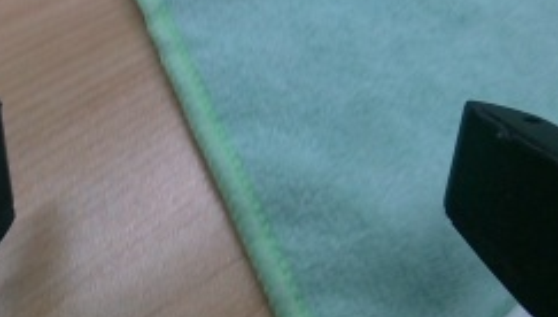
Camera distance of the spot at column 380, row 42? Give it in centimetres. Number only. 15.2
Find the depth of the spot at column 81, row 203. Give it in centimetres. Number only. 11.4
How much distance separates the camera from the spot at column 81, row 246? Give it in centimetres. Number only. 11.0
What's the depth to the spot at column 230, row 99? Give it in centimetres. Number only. 13.4
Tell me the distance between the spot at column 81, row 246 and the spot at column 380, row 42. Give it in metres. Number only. 0.102
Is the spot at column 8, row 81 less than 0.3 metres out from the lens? Yes.
